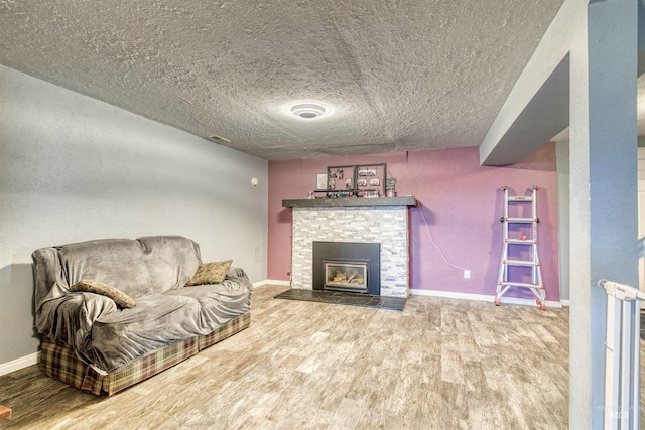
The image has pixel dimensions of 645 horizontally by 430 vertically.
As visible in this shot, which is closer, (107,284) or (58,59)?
(58,59)

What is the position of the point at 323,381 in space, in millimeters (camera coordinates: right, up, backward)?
(4, -1192, -2119)

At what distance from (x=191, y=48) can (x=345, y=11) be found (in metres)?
1.05

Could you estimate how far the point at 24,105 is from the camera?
2.33 m

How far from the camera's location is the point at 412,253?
4.70 metres

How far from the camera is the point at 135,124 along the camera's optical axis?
3.19m

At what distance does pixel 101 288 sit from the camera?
86.2 inches

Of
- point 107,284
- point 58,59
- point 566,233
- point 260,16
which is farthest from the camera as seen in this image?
point 566,233

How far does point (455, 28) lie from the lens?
1.72 metres

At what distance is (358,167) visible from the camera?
503 cm

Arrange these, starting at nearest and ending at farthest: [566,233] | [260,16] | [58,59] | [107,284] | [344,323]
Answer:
[260,16] < [58,59] < [107,284] < [344,323] < [566,233]

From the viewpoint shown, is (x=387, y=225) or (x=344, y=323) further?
(x=387, y=225)

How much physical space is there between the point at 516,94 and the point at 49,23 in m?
3.19

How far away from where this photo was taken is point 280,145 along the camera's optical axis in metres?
4.39

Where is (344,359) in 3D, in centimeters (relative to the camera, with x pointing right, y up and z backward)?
(18, -120, -246)

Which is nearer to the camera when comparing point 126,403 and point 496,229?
point 126,403

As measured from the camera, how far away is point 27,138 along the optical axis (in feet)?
7.71

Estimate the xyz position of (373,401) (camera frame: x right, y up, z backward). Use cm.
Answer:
(32, -119, -188)

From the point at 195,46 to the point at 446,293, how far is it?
4.40 meters

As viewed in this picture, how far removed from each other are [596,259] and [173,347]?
2.69 metres

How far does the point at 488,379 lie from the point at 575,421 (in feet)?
2.70

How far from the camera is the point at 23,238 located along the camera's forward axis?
2.31 meters

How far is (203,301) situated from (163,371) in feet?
1.88
